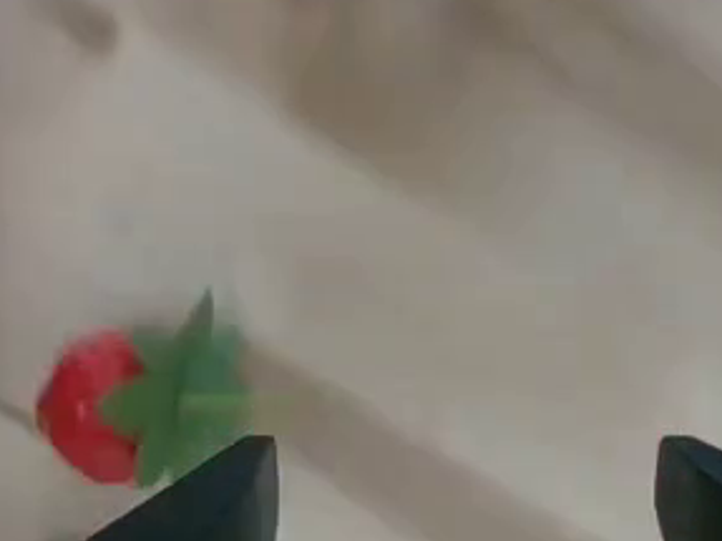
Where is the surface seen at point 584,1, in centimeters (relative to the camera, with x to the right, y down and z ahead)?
(4.7, -5.6, 17.2)

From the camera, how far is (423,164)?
17.6cm

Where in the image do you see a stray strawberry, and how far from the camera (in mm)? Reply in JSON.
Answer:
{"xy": [134, 406], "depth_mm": 157}

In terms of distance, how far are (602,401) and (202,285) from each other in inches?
3.58

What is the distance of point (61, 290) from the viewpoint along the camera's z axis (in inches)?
7.16

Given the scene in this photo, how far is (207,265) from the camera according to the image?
0.180 metres

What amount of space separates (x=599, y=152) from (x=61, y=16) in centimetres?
11.6

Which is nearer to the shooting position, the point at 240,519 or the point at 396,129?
the point at 240,519

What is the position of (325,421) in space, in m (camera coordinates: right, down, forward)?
(-0.008, 0.034, 0.180)

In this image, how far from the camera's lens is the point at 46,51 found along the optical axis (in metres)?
0.179

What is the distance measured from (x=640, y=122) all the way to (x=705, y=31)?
0.075ft

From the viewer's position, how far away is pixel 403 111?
6.90 inches

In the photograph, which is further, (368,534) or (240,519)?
(368,534)

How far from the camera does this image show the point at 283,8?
17.6 centimetres

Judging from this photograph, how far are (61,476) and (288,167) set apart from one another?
86 millimetres

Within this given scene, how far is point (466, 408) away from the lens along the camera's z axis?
17.8cm

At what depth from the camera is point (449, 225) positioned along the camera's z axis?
17.6cm
